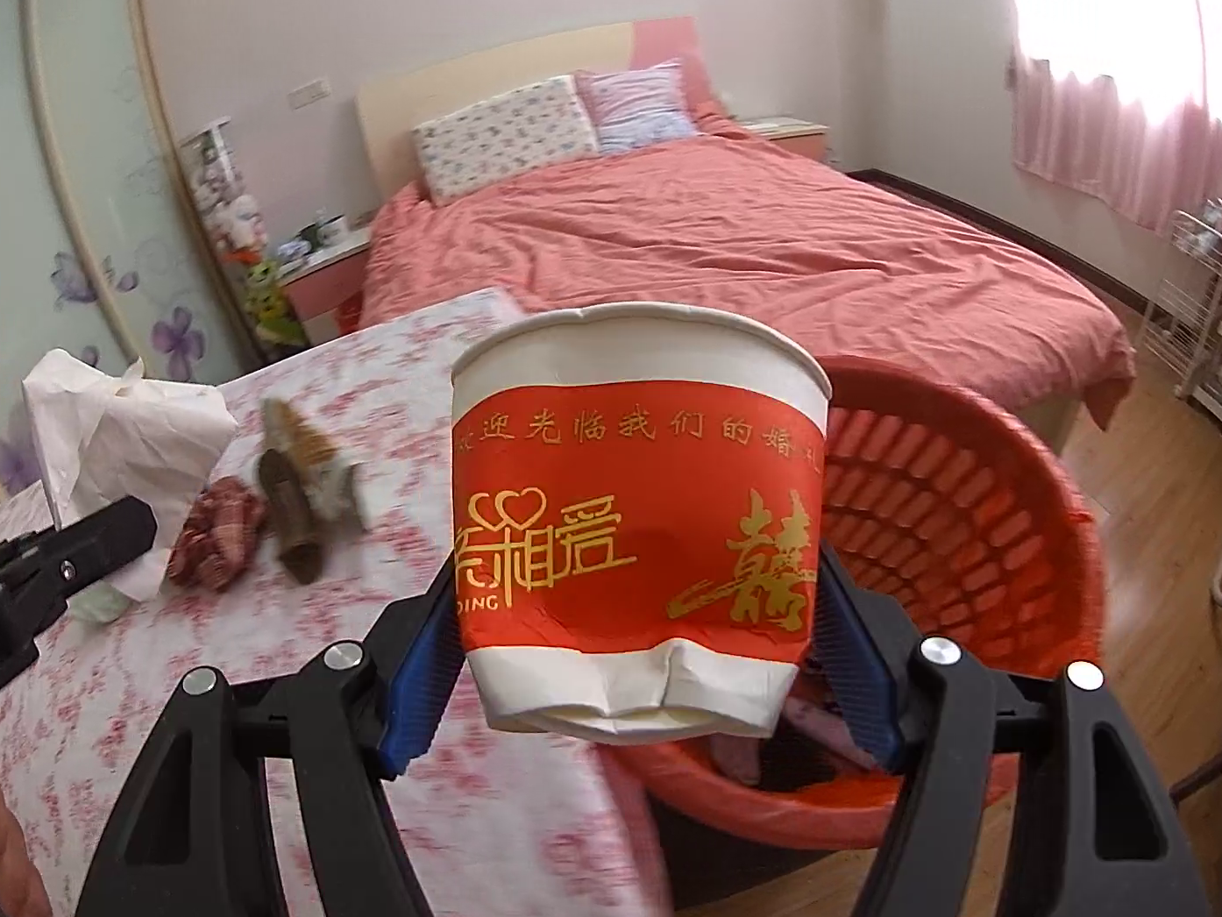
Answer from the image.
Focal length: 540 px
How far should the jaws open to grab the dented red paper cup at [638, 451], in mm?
Something like 70mm.
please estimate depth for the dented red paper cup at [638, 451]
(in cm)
Around 9.8cm.
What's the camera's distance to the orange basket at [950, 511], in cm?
I'd estimate 32.1cm.
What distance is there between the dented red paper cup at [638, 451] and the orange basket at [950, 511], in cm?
Approximately 31.1cm.
